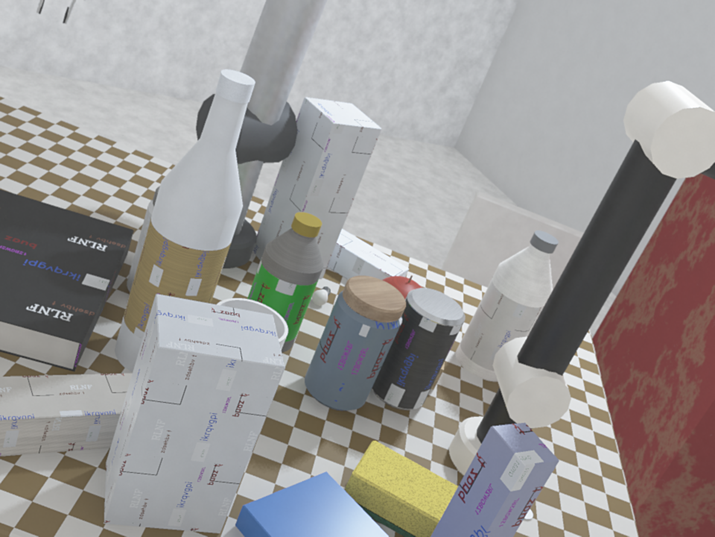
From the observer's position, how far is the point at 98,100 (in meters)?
3.316

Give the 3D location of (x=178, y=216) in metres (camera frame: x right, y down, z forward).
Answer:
(-0.157, -0.045, 0.759)

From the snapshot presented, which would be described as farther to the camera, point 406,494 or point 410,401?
point 410,401

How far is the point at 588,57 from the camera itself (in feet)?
12.107

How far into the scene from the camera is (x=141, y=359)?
2.133 ft

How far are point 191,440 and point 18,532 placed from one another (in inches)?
5.58

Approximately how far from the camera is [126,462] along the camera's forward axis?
641mm

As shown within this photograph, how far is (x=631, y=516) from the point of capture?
0.924 m

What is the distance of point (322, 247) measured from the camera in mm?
1099

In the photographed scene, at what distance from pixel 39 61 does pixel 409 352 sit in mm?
2861

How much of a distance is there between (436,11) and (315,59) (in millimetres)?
611

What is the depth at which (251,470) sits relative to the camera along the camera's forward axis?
30.61 inches

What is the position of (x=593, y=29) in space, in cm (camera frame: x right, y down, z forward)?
(100.1, -101.3, 367.9)

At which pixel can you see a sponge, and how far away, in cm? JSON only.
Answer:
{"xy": [399, 491], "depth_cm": 77.0}

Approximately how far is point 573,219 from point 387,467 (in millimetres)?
3067

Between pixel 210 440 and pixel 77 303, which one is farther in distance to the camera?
pixel 77 303

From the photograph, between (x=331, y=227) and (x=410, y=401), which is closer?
(x=410, y=401)

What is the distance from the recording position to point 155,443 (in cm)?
63.7
